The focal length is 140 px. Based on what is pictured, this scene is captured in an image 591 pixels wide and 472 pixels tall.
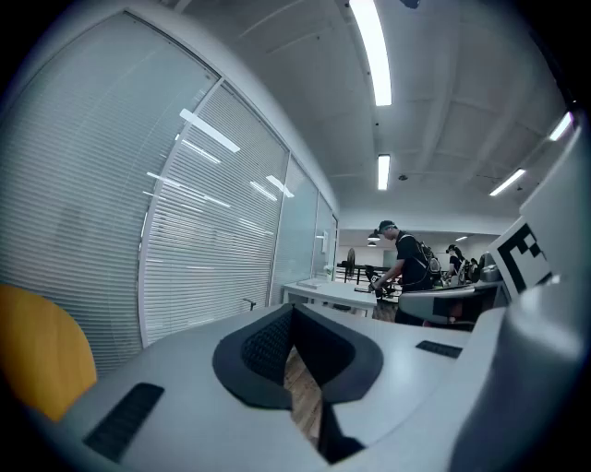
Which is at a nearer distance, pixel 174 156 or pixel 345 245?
pixel 174 156

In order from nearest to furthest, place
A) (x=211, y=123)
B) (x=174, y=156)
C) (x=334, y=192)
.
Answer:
(x=174, y=156) < (x=211, y=123) < (x=334, y=192)

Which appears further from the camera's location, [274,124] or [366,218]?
[366,218]

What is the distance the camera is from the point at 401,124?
65.53 inches

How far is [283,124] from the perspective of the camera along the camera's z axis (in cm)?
134.7

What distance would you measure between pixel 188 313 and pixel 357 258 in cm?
480.0

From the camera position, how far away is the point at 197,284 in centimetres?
65.4

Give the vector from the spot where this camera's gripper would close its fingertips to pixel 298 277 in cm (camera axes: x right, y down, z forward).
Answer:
(5.4, 47.0, 159.9)

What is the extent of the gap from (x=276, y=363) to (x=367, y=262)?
16.517 feet

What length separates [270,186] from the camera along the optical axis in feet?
3.911

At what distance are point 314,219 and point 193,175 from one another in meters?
1.735

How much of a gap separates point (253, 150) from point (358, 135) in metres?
2.072

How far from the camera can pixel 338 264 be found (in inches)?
146.58

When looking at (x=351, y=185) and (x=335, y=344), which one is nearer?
(x=335, y=344)

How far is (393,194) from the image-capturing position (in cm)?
302.2

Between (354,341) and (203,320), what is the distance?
94.3 cm

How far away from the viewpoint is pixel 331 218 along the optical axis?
301.7 cm

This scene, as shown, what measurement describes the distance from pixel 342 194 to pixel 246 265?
133.30 inches

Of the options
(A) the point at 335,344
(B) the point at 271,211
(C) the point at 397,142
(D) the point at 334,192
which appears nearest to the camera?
(A) the point at 335,344

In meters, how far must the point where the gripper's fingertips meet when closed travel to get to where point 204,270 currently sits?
0.794

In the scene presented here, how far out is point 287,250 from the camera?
57.81 inches

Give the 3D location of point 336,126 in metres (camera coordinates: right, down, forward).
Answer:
(0.721, -1.858, 1.939)

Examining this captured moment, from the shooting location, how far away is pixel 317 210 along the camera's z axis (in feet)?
7.268

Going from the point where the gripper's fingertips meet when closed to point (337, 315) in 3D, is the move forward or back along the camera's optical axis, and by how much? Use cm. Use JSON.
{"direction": "back", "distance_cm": 2.6}

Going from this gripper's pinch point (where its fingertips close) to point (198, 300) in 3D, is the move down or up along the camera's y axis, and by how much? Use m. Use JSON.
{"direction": "down", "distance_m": 0.304}

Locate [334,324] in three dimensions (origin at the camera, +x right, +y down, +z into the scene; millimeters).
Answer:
(24, 52, 71)

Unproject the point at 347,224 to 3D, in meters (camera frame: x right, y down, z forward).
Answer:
(1.438, -0.322, 3.573)
